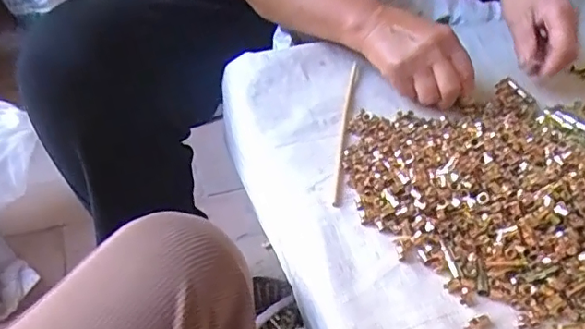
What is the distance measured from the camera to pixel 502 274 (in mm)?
435

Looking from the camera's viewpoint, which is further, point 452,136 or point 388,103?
point 388,103

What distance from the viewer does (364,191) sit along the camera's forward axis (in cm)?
48.8

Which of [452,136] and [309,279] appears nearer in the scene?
[309,279]

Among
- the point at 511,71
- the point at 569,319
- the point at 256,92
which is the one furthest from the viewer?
the point at 511,71

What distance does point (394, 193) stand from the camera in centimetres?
47.7

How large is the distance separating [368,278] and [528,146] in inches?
7.67

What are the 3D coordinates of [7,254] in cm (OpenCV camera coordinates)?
(-48.0, 15.2, 92.3)

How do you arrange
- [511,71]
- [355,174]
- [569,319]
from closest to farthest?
[569,319], [355,174], [511,71]

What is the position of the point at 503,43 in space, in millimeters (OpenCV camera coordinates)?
(261, -149, 678)

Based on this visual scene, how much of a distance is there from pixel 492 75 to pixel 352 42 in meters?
0.172

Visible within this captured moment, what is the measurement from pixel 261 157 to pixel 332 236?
11.7cm

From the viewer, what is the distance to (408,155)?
0.503 metres

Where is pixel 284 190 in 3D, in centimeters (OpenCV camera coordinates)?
(-0.7, 2.4, 49.8)

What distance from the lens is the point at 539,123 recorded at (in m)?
0.568

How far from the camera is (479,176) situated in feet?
1.534

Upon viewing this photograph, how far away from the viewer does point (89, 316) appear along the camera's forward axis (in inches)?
14.04

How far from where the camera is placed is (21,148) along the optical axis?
35.45 inches

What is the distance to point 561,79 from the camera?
0.656m

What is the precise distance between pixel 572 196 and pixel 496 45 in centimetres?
30.0

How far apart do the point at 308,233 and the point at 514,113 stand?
0.948 feet

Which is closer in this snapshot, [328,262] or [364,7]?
[328,262]
